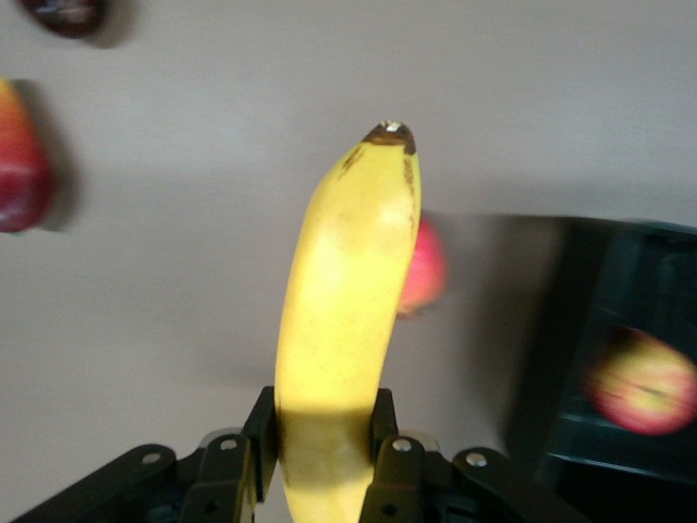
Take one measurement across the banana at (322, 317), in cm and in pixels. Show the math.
Physical size ≈ 3.5 cm
Endpoints: (283, 310), (391, 330)
Apparent size = √((391 − 283)² + (330 − 310)²) = 110 px
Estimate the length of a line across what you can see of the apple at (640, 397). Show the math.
Physical size ≈ 7.0 cm
Endpoints: (623, 427), (672, 346)
Apparent size = √((672 − 623)² + (427 − 346)²) = 95 px
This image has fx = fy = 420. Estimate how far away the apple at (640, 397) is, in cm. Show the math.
Depth = focal length × physical size ÷ apparent size = 420 × 7.0 ÷ 95 = 30.9 cm
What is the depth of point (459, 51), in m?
0.315
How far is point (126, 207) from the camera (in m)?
0.360
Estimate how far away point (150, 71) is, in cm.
33.2
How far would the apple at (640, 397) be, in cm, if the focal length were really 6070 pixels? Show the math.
Depth = focal length × physical size ÷ apparent size = 6070 × 7.0 ÷ 95 = 447.3 cm
